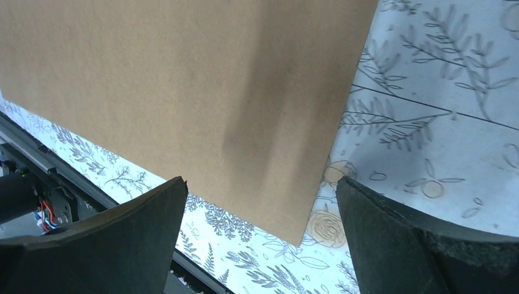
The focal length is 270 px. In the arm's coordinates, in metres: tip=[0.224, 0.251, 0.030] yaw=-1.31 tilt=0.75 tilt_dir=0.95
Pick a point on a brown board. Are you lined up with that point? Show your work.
Brown board: at (201, 85)
Spot straight below the gripper: (282, 167)
Gap right in the image ≈ -0.060 m
Gap up in the image ≈ 0.050 m
Image right, in the arm's axes = (cos(yaw), sin(yaw)) = (cos(-1.31), sin(-1.31)) = (0.258, -0.966)
Image up, in the arm's axes = (-sin(yaw), cos(yaw)) = (0.966, 0.258)
Move = gap right · image right + gap up · image up = -0.060 · (0.258, -0.966) + 0.050 · (0.966, 0.258) = (0.033, 0.071) m
Goal = tip + move = (0.224, 0.251) + (0.033, 0.071) = (0.257, 0.322) m
Length of the move = √(0.033² + 0.071²) = 0.078 m
Lined up (within 0.02 m)? 0.078 ≥ 0.02, so no
